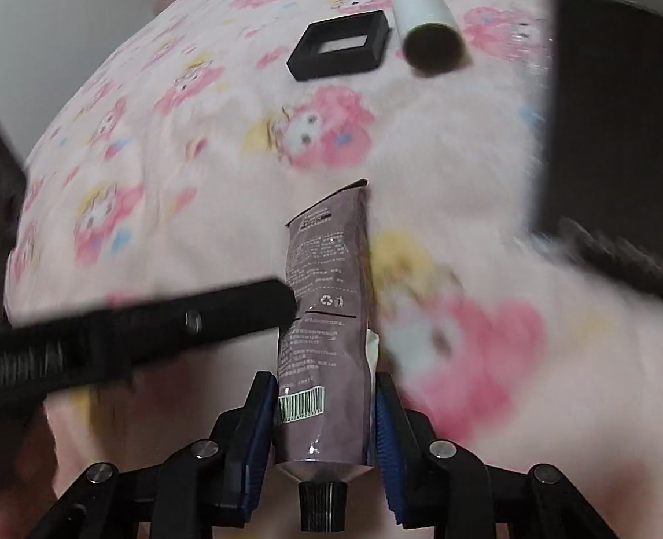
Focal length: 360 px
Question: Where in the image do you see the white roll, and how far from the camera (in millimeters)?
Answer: x=422, y=3, 191mm

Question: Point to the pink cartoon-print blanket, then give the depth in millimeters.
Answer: x=188, y=171, 238mm

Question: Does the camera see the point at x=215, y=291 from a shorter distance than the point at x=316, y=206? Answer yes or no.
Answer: Yes

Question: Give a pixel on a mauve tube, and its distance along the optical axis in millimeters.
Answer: x=327, y=287, 129mm

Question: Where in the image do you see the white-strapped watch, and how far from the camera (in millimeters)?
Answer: I can't answer that: there isn't a white-strapped watch in the photo.

